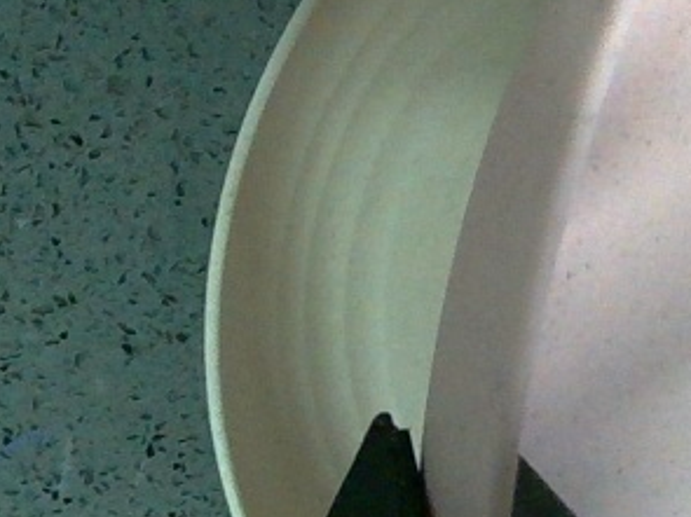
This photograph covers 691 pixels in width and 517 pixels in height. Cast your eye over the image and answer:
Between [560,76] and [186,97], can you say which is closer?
[560,76]

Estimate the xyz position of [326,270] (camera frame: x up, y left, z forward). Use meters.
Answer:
(-0.002, 0.004, 0.179)

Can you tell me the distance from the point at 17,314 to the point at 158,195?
0.035 metres

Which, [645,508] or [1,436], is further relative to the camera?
[1,436]

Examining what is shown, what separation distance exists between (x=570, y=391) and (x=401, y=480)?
38 millimetres

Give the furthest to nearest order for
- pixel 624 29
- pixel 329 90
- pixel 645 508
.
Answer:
pixel 329 90
pixel 645 508
pixel 624 29

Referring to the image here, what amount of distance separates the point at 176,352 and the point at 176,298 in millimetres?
11

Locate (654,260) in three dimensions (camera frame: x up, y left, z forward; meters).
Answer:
(0.000, -0.039, 0.119)

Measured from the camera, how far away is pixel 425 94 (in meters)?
0.182

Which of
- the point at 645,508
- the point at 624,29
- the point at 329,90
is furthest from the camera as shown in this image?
the point at 329,90

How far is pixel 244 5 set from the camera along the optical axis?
0.184m

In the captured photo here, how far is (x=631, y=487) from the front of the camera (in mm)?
123

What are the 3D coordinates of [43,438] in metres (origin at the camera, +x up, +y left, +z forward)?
(-0.035, 0.059, 0.183)

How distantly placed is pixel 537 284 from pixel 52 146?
128 millimetres

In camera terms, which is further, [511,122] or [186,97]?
[186,97]

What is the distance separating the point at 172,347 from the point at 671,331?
101mm

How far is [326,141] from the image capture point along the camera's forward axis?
17.1cm

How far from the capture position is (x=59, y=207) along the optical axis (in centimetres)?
17.9

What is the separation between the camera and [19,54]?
0.574 feet

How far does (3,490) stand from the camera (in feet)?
0.597

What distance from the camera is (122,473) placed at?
0.614ft

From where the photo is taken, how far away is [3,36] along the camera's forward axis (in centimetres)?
17.4

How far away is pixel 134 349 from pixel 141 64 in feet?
0.184
